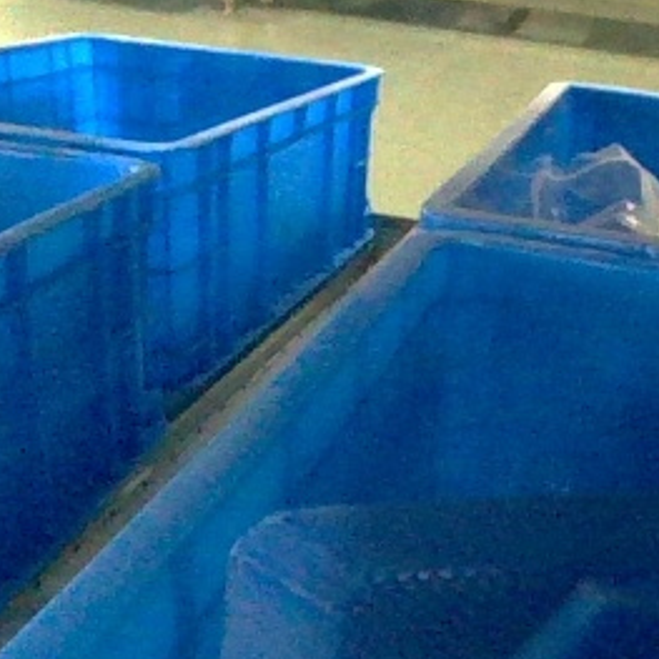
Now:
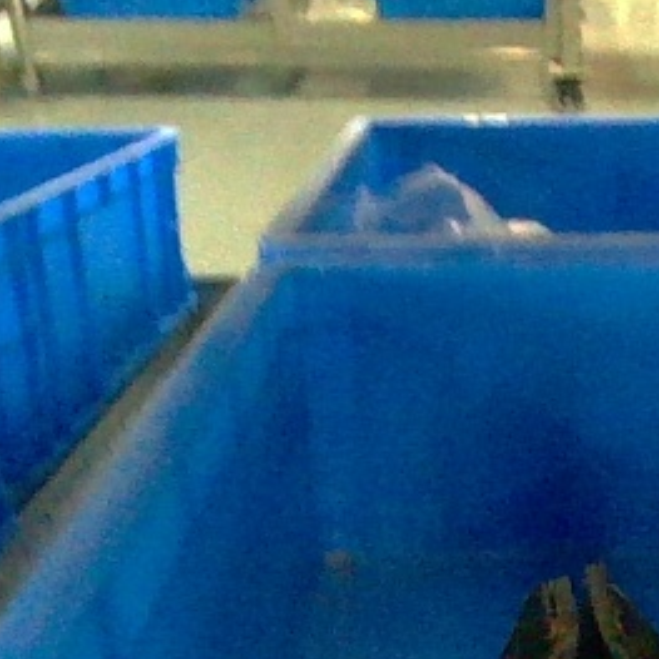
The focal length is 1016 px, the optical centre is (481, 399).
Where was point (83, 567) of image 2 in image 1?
[176, 523]
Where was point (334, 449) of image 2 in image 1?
[463, 420]
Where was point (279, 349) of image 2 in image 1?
[421, 319]
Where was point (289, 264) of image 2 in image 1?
[446, 236]
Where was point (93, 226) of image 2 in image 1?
[283, 158]
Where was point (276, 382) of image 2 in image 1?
[413, 351]
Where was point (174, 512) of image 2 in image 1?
[277, 476]
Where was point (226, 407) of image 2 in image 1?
[352, 376]
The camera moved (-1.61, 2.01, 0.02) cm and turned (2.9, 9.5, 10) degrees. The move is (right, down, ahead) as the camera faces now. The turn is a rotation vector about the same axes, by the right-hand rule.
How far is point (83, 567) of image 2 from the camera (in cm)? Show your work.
Same point in image 1: (176, 523)
Lens distortion: small
Corrected for the turn = (176, 523) rotated by (-2.9, -9.5, -10) degrees = (12, 656)
Disparity in y = 656 - 567 = 89 px
Pixels from centre = 656 - 399 = 257 px
Depth = (focal length × move down - pixels from centre × move ahead) / disparity = (1016 × 2.01 - 257 × 0.02) / 89 = (2042.16 - 5.14) / 89 = 2037.02 / 89 = 22.9 cm
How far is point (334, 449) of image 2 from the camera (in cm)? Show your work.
Same point in image 1: (463, 420)
Lens distortion: small
Corrected for the turn = (463, 420) rotated by (-2.9, -9.5, -10) degrees = (302, 490)
Disparity in y = 490 - 449 = 41 px
Pixels from centre = 490 - 399 = 91 px
Depth = (focal length × move down - pixels from centre × move ahead) / disparity = (1016 × 2.01 - 91 × 0.02) / 41 = (2042.16 - 1.82) / 41 = 2040.34 / 41 = 49.8 cm
